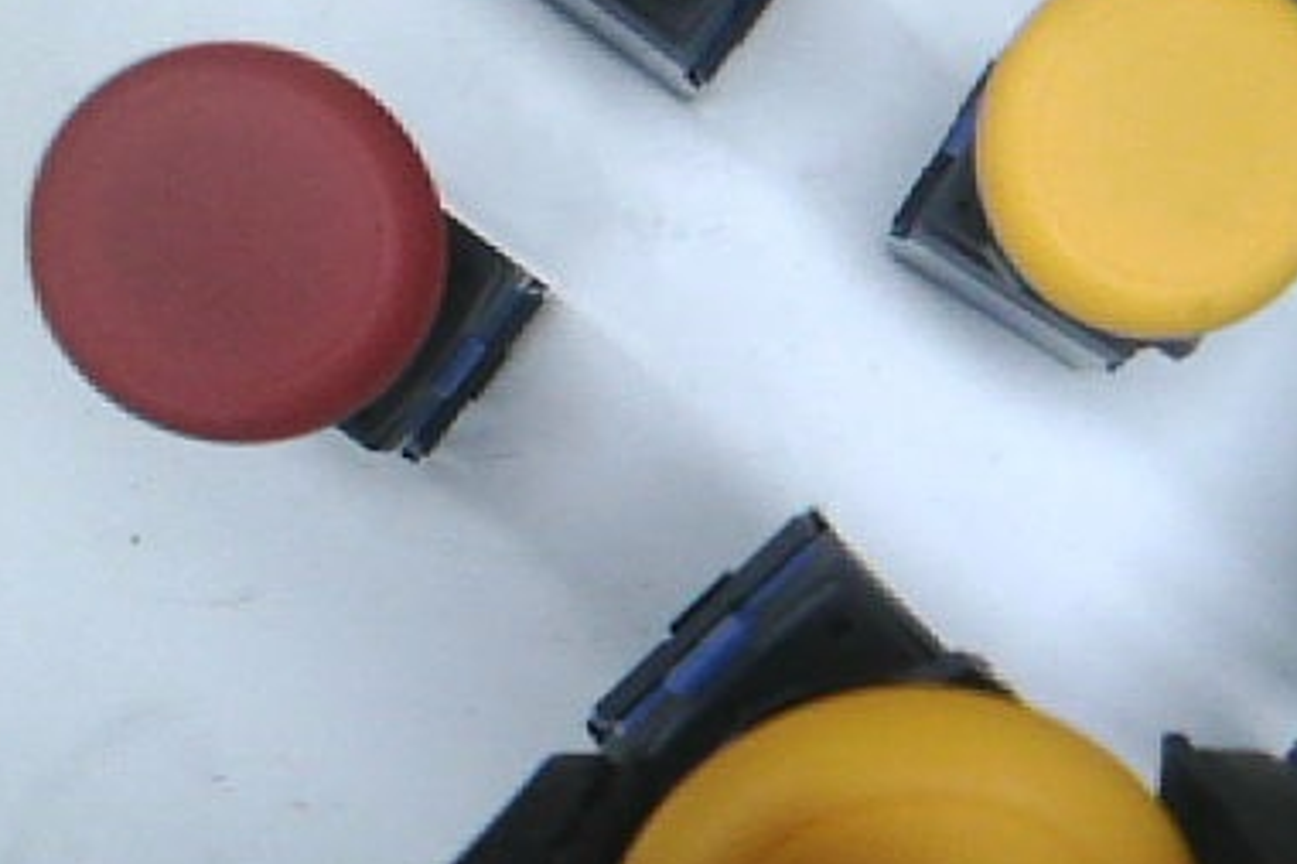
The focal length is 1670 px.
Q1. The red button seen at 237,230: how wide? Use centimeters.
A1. The red button seen at 237,230: about 4cm.

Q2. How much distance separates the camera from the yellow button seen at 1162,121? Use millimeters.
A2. It's about 167mm away.

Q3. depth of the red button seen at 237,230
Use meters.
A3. Estimated at 0.16m.

